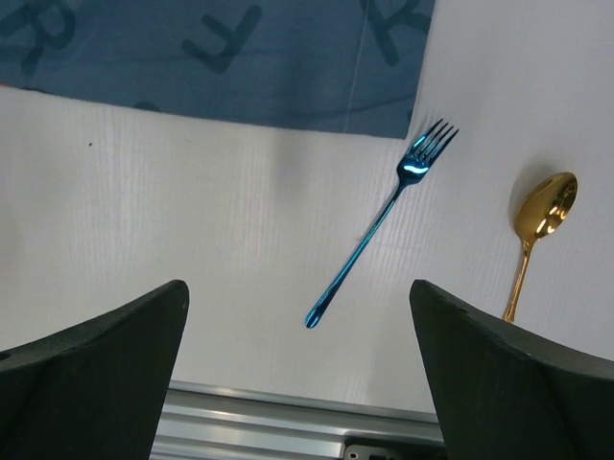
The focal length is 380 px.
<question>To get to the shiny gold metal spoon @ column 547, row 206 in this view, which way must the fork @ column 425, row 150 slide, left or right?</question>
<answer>Right.</answer>
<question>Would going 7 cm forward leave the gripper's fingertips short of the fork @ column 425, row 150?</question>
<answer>Yes.</answer>
